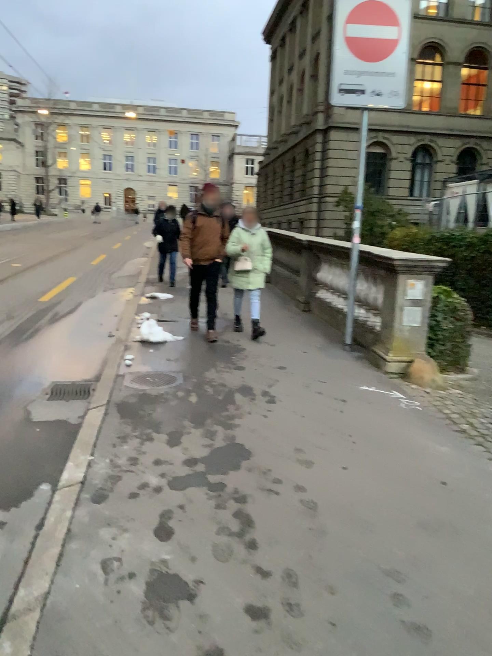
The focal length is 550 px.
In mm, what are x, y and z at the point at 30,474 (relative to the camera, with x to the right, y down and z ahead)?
(-1237, 885, 3150)

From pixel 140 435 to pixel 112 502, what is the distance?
0.80 metres

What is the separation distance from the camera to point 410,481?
3.01m

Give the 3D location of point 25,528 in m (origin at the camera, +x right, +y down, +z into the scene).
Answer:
(-1.05, 0.99, 2.60)

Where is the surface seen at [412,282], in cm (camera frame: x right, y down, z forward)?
(153, -36, 500)

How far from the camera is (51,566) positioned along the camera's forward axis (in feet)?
7.42

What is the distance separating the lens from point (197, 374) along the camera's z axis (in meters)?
4.73

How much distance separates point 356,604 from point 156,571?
80 centimetres

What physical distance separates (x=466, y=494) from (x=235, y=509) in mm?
1245

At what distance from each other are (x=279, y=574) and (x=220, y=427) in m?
1.49

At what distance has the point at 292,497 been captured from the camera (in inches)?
111

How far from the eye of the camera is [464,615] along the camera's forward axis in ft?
6.63

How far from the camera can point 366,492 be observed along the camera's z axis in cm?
289

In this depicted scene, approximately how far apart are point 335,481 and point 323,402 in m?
1.23

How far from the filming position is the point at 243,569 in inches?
88.7

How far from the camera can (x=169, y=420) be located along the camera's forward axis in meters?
3.76

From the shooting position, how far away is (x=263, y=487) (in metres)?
2.91
